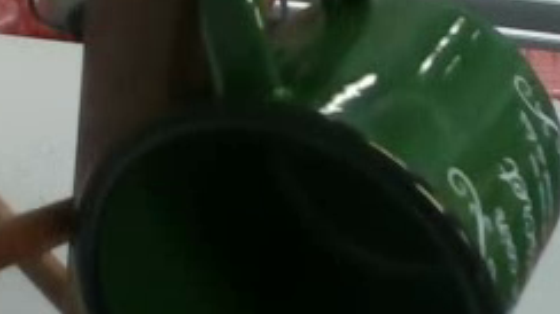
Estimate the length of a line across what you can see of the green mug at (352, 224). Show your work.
True size: about 7.3 cm
Endpoints: (161, 121), (510, 310)
Apparent size = sqrt((510 - 161)^2 + (310 - 121)^2) = 397 px
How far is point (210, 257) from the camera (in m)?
0.328
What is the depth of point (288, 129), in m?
0.251
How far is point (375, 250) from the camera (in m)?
0.348
